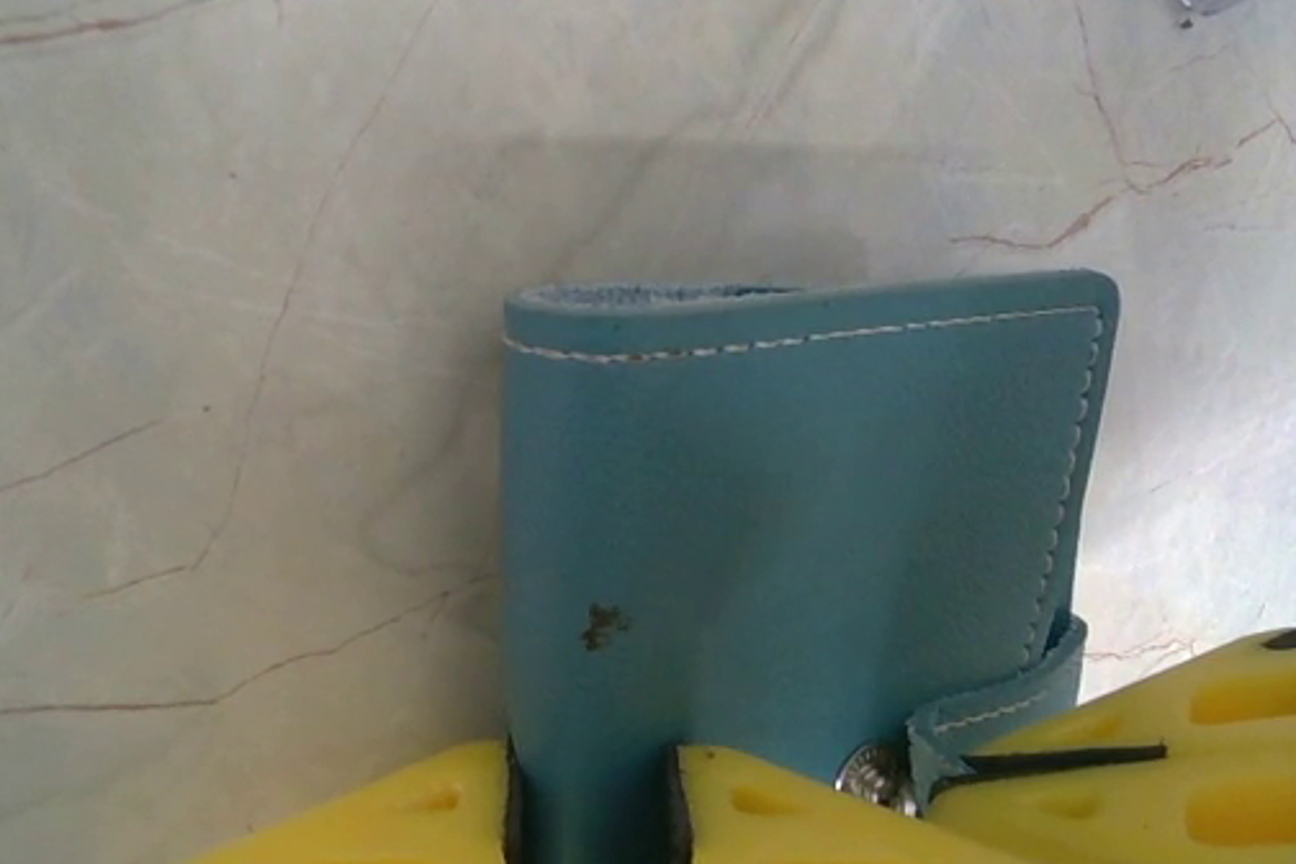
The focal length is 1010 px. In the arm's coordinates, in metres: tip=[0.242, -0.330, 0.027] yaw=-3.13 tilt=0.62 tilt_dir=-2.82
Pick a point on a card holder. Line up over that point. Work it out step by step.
Card holder: pixel (813, 497)
Where the gripper would land: (600, 801)
Error right in the image ≈ 0.017 m
Error up in the image ≈ 0.029 m
Image right, in the arm's axes = (cos(yaw), sin(yaw)) = (cos(-3.13), sin(-3.13)) = (-1.000, -0.012)
Image up, in the arm's axes = (-sin(yaw), cos(yaw)) = (0.012, -1.000)
Move = error right × image right + error up × image up = 0.017 × (-1.000, -0.012) + 0.029 × (0.012, -1.000) = (-0.017, -0.029) m
Target = tip + move = (0.242, -0.330) + (-0.017, -0.029) = (0.225, -0.359) m
Length of the move = √((-0.017)² + (-0.029)²) = 0.034 m
Lined up before the move (within 0.02 m)? 0.034 ≥ 0.02, so no
